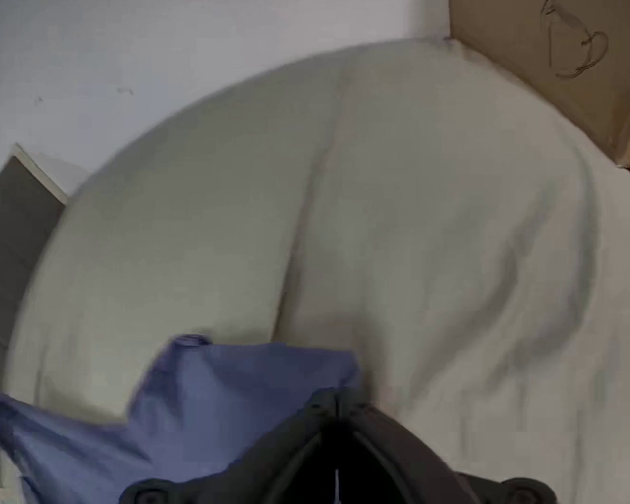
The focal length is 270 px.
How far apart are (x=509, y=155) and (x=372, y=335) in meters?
0.228

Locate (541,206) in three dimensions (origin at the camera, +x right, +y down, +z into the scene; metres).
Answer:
(0.191, -0.045, 0.174)

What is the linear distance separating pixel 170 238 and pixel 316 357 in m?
0.240

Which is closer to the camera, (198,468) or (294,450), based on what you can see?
(294,450)

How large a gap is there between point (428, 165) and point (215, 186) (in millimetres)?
253

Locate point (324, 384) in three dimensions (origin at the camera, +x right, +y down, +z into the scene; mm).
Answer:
(5, 83, 156)

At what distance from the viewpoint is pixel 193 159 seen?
0.411m

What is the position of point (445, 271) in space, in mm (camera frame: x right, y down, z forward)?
(91, 12, 173)

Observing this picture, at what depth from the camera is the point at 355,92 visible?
1.216 ft

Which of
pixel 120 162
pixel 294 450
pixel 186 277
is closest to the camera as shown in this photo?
pixel 294 450

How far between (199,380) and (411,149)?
0.946 ft

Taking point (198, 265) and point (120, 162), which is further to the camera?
point (120, 162)

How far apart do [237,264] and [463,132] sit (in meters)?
0.274

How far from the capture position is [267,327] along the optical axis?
7.57 inches

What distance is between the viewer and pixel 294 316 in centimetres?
19.1

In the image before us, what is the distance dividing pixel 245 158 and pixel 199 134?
0.727 feet

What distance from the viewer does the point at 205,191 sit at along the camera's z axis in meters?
0.330

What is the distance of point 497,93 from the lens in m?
0.288

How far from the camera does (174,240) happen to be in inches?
11.67

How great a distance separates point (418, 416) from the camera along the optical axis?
0.128 metres

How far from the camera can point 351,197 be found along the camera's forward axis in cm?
23.9

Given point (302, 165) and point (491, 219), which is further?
point (302, 165)

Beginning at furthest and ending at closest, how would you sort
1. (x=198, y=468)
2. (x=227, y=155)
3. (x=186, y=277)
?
(x=227, y=155)
(x=186, y=277)
(x=198, y=468)
